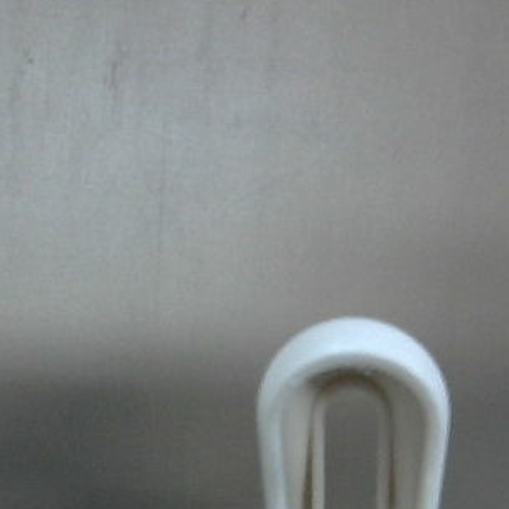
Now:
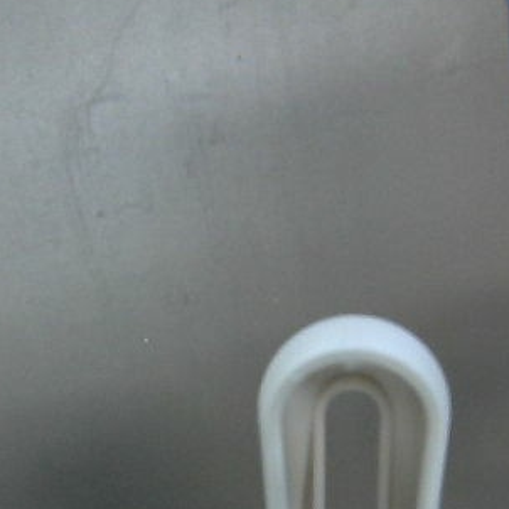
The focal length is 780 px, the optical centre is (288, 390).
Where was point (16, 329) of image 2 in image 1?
out of view
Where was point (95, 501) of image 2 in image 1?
out of view
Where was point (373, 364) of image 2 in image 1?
moved
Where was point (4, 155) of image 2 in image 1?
out of view
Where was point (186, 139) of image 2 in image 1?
out of view
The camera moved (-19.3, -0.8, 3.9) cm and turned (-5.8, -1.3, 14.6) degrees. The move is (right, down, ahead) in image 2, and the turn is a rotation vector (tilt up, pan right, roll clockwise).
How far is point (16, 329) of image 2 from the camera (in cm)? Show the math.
Same point in image 1: out of view, so can't triangulate
Estimated depth ~ 24.9 cm
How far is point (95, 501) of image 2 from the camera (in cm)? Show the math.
Same point in image 1: out of view, so can't triangulate
Estimated depth ~ 26.2 cm
